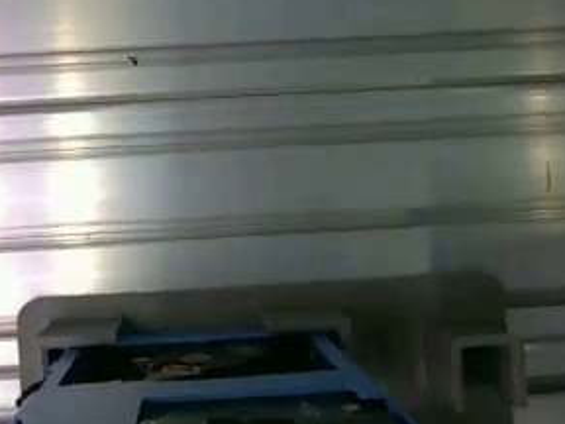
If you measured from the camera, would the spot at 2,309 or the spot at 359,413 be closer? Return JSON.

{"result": "spot at 359,413"}

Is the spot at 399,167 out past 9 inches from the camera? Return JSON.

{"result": true}

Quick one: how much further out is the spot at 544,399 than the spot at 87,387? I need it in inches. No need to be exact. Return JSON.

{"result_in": 5}

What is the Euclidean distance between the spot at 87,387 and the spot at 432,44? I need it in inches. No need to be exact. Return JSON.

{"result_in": 9}

